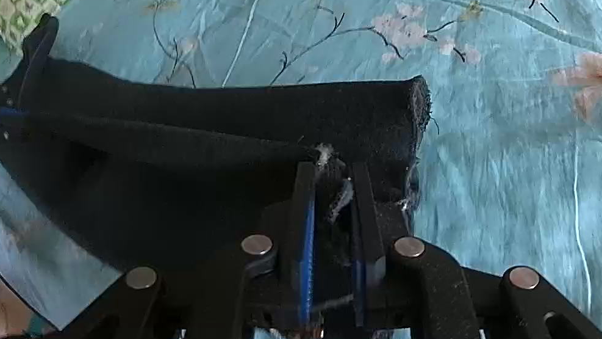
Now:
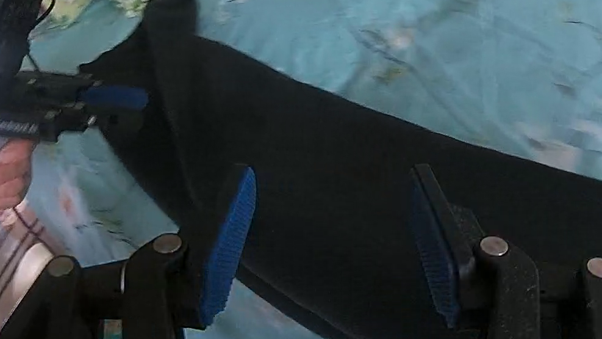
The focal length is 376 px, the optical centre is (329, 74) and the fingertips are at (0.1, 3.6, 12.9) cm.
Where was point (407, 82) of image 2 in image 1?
[182, 77]
